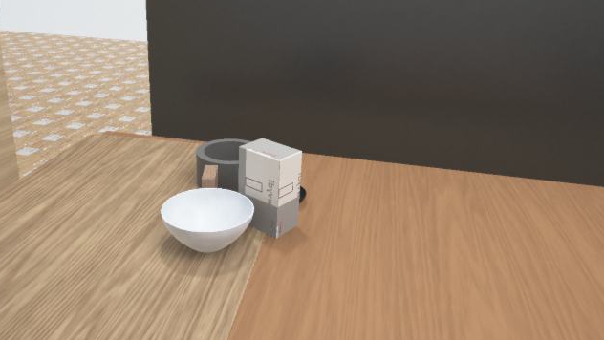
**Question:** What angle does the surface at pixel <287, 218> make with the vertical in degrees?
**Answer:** 0

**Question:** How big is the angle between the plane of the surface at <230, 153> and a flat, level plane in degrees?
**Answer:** 90

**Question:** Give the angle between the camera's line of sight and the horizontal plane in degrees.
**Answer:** 24

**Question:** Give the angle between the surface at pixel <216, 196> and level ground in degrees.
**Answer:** 70

